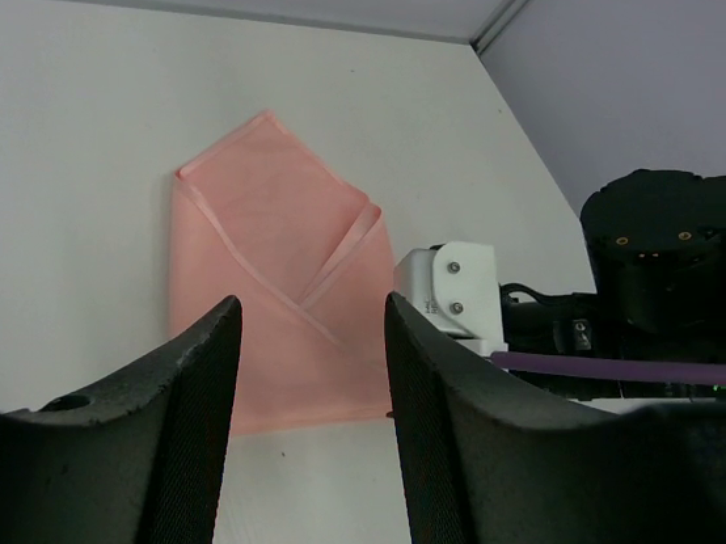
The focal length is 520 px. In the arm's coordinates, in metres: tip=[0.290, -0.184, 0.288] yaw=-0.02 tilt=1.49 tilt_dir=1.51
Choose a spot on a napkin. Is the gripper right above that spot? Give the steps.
Napkin: at (267, 262)
Going straight down, the gripper lands at: (146, 466)
Offset right in the image: about 0.077 m
Offset up in the image: about 0.183 m
Image right, in the arm's axes = (cos(yaw), sin(yaw)) = (cos(-0.02), sin(-0.02)) = (1.000, -0.020)
Image up, in the arm's axes = (-sin(yaw), cos(yaw)) = (0.020, 1.000)
Move = offset right * image right + offset up * image up = 0.077 * (1.000, -0.020) + 0.183 * (0.020, 1.000) = (0.081, 0.181) m
New position = tip + move = (0.290, -0.184) + (0.081, 0.181) = (0.371, -0.003) m
Length of the move = sqrt(0.081^2 + 0.181^2) = 0.198 m
Lined up (within 0.02 m)? 0.198 >= 0.02, so no
